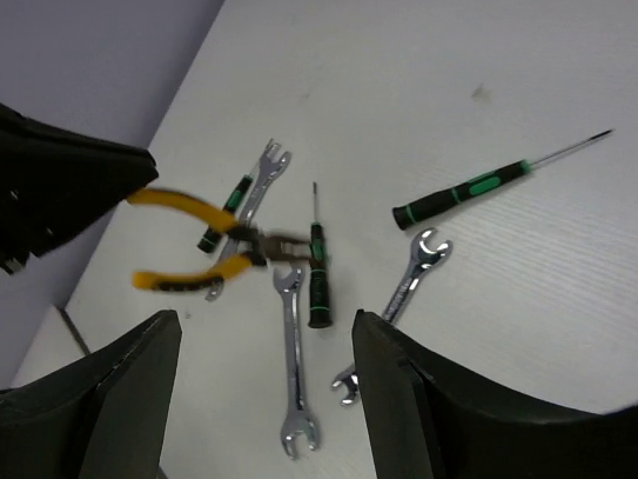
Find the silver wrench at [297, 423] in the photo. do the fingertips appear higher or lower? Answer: The fingertips are higher in the photo.
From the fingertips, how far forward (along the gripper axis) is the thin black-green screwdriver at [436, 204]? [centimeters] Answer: Around 17.3 cm forward.
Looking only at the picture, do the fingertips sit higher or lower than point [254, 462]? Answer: The fingertips are higher in the picture.
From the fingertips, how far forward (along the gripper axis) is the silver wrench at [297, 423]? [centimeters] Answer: Around 6.1 cm forward.
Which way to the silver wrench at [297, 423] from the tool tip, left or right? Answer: Right, as far as I can tell.
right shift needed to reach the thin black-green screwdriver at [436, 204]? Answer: Yes
